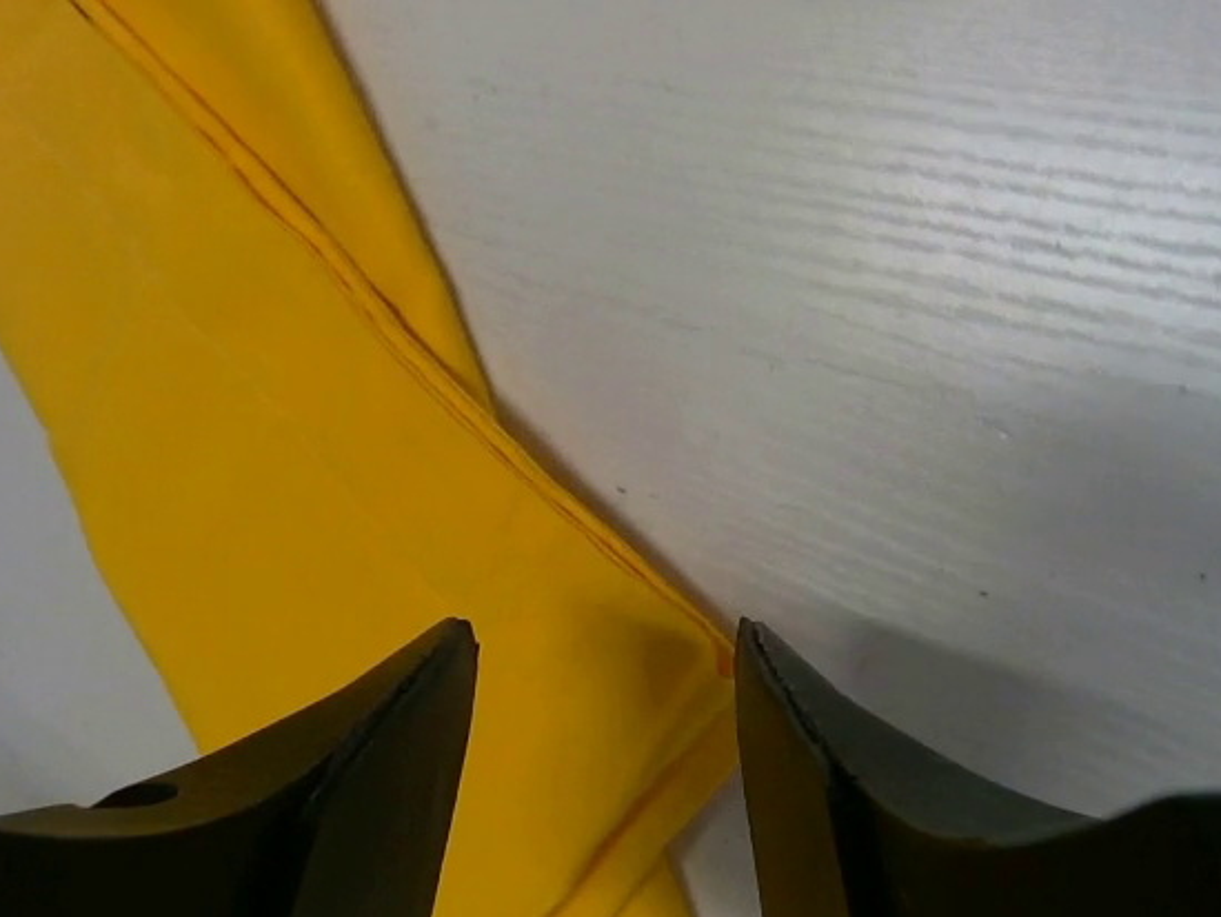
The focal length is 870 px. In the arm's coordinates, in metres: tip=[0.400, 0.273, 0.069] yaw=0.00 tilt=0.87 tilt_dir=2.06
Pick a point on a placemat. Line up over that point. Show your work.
Placemat: pixel (196, 445)
Going straight down, the gripper lands at: (707, 599)
Error right in the picture: about -0.162 m
Error up in the picture: about 0.029 m
Picture right, in the arm's axes = (cos(yaw), sin(yaw)) = (cos(0.00), sin(0.00)) = (1.000, 0.000)
Picture up, in the arm's axes = (-sin(yaw), cos(yaw)) = (0.000, 1.000)
Move = error right * picture right + error up * picture up = -0.162 * (1.000, 0.000) + 0.029 * (0.000, 1.000) = (-0.162, 0.029) m
New position = tip + move = (0.400, 0.273) + (-0.162, 0.029) = (0.238, 0.302) m
Length of the move = sqrt((-0.162)^2 + 0.029^2) = 0.165 m
Lined up to begin with (within 0.02 m)? 0.165 >= 0.02, so no
